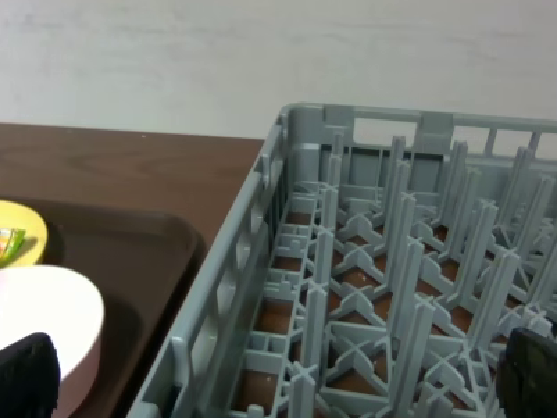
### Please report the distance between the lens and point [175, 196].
about 48.2 centimetres

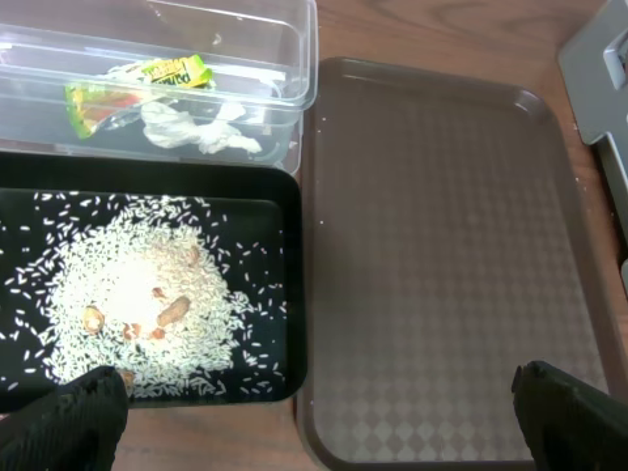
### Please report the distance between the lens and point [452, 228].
about 41.6 centimetres

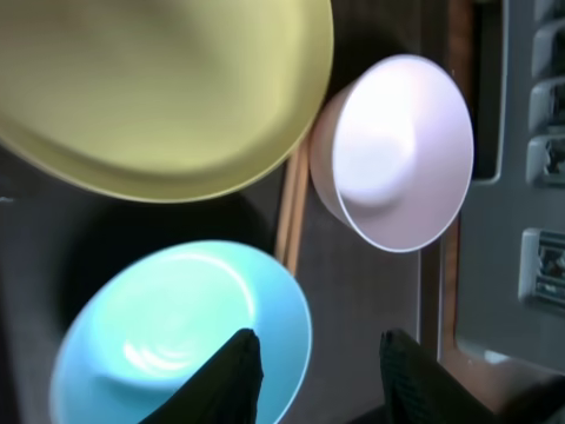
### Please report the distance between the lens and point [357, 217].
about 26.2 centimetres

